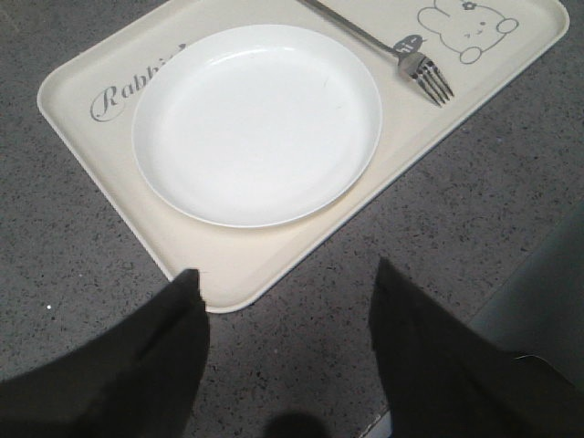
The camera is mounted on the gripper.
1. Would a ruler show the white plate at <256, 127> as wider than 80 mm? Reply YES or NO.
YES
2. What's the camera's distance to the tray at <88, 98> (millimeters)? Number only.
376
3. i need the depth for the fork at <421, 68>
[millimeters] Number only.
342
